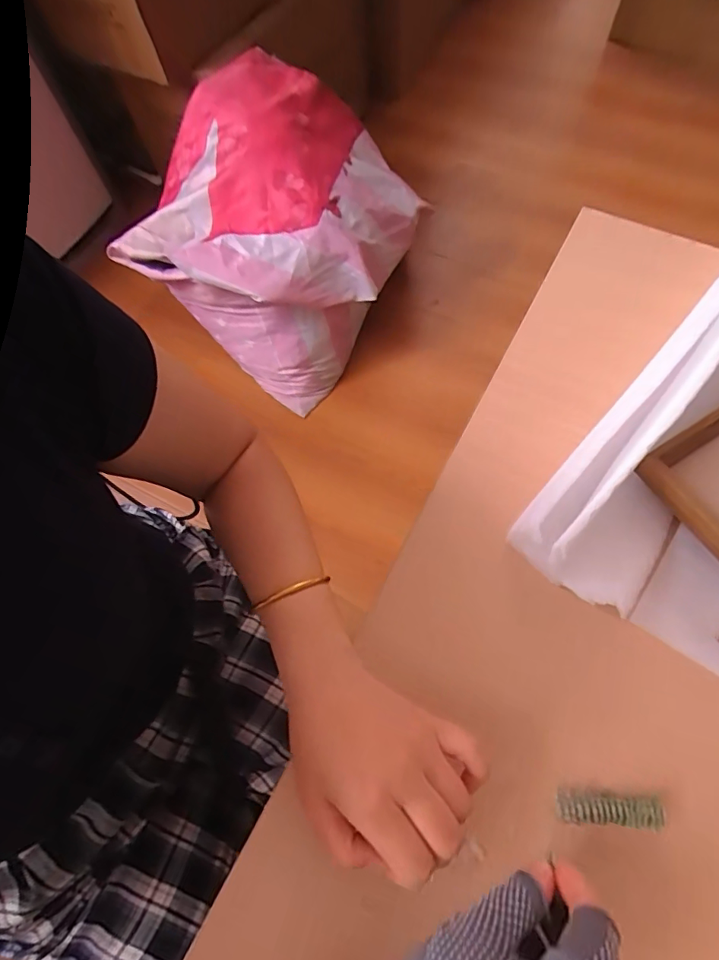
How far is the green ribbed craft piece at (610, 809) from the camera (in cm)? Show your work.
Edges: (555, 804), (666, 812)
Actual size ≈ 6.8 cm
Size in the image = √((666 − 555)² + (812 − 804)²) = 111 px
Focal length ≈ 500 px
Distance from the camera = focal length × actual size / size in the image = 500 × 6.8 / 111 = 30.6 cm
